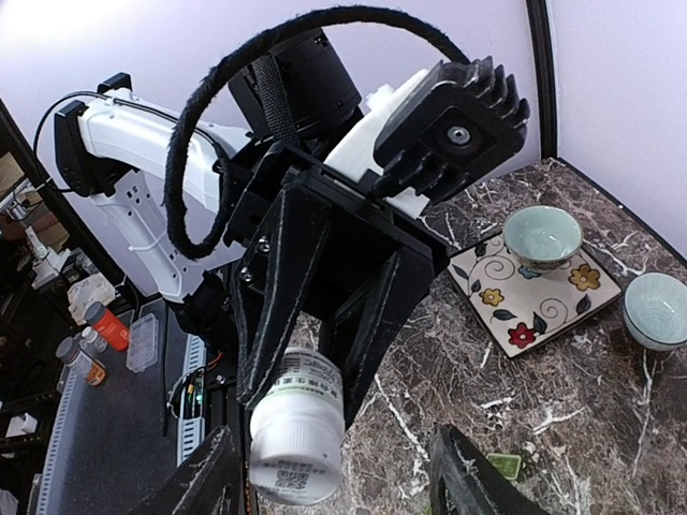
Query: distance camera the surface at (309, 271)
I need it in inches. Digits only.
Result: 5.1
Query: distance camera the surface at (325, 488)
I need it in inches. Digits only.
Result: 3.4
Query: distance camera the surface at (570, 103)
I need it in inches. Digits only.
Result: 23.4
